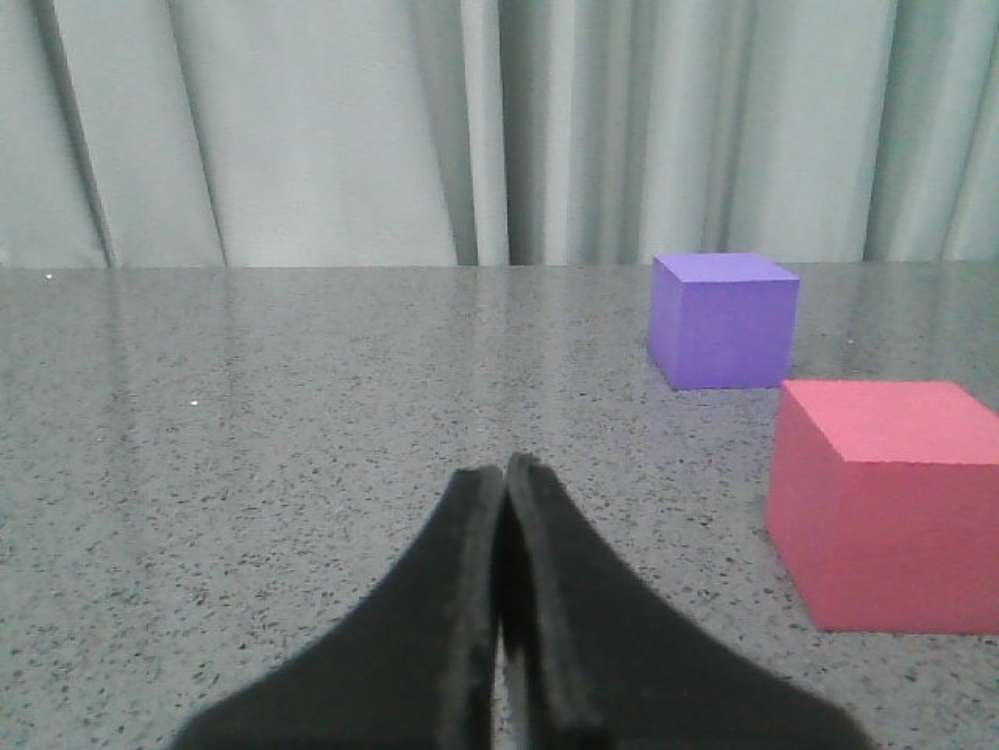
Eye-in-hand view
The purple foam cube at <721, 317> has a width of 8.1 cm.
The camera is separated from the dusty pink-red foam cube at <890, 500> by 21.9 cm.
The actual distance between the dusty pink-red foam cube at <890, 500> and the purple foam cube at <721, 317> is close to 18.4 cm.
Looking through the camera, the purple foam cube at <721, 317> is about 39.4 cm away.
